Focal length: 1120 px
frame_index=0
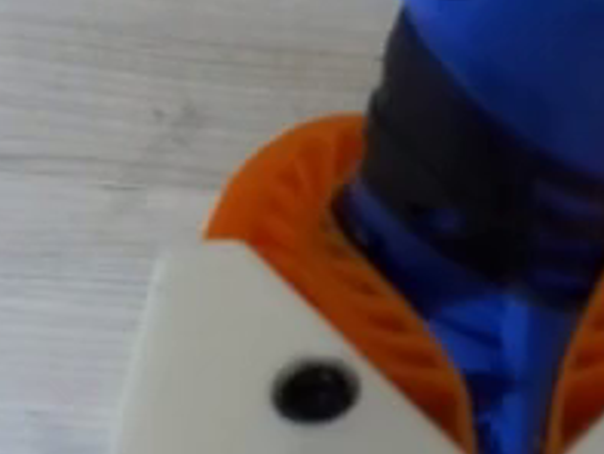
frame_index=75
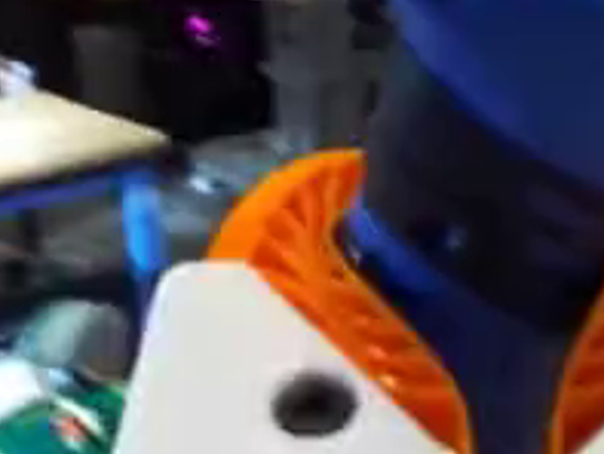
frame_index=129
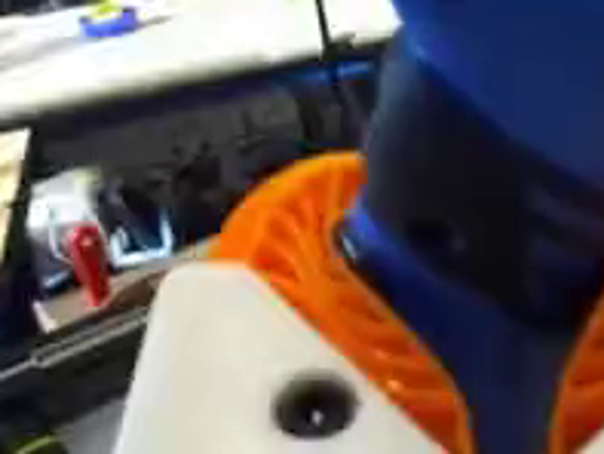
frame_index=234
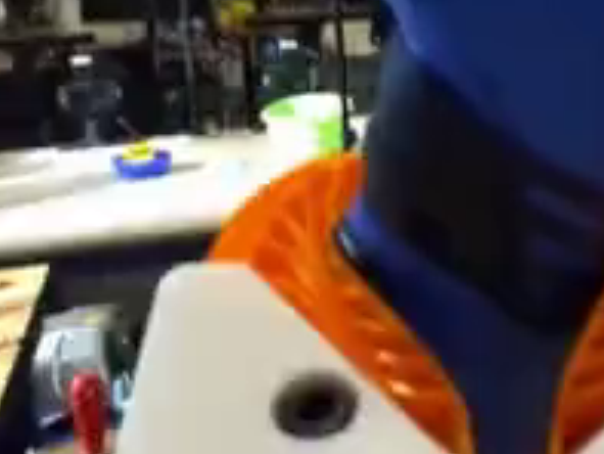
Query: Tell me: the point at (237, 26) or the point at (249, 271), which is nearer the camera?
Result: The point at (249, 271).
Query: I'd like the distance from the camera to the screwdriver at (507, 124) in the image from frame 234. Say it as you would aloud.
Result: Sixteen centimetres.
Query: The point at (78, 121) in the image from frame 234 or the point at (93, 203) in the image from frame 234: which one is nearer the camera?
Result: The point at (93, 203) in the image from frame 234.
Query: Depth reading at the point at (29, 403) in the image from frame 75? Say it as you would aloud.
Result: One hundred four centimetres.
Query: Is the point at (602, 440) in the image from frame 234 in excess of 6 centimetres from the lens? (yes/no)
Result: Yes.
